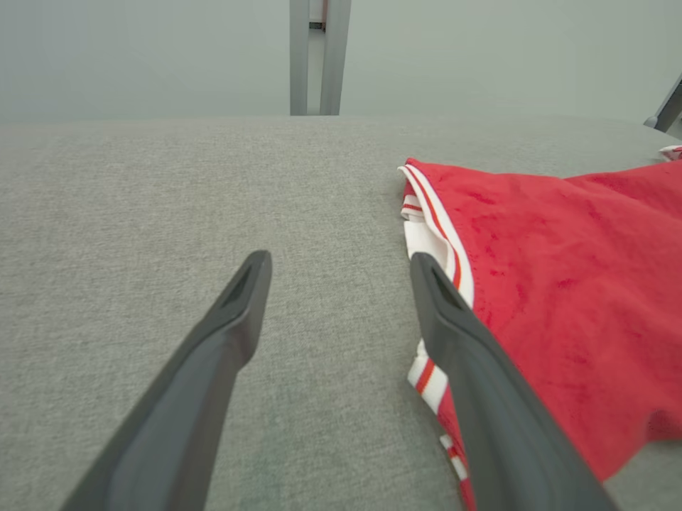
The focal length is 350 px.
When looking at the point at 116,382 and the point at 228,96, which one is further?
the point at 228,96

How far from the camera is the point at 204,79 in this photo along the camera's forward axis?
56.4cm

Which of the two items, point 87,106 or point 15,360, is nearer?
point 15,360

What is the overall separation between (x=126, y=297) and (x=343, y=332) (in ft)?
0.342

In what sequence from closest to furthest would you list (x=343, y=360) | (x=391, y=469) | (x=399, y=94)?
(x=391, y=469), (x=343, y=360), (x=399, y=94)

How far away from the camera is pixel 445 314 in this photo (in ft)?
0.265

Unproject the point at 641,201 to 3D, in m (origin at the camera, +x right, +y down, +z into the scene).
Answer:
(0.184, -0.033, 0.210)

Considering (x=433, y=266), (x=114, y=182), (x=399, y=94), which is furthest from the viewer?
(x=399, y=94)

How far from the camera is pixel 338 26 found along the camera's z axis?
0.566 m

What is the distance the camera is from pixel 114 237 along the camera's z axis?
0.614 ft

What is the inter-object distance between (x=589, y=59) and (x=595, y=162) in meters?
0.639

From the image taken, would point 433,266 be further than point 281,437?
No

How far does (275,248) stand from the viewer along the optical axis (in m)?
0.194

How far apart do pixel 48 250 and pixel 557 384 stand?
25.5 centimetres

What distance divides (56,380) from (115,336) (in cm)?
2.6

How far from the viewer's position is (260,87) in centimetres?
60.1

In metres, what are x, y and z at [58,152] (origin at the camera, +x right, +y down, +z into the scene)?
(-0.218, -0.080, 0.252)

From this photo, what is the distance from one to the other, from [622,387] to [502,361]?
4.74 inches

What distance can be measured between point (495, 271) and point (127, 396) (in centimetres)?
18.1

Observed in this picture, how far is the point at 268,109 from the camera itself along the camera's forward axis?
0.632 meters

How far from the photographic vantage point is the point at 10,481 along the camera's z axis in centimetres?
10.8

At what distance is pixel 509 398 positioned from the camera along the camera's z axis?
0.211ft

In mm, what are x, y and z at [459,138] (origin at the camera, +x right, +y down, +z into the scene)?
(118, -117, 342)
